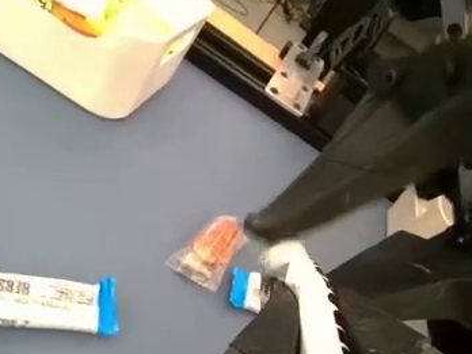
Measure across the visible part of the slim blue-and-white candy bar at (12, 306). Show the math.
Real size: about 2.6 cm
Edges: (11, 325), (14, 274)
Size in the image = sqrt((14 - 11)^2 + (325 - 274)^2) = 51 px
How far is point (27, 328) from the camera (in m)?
0.223
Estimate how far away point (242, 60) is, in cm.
49.4
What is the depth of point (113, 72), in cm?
31.3
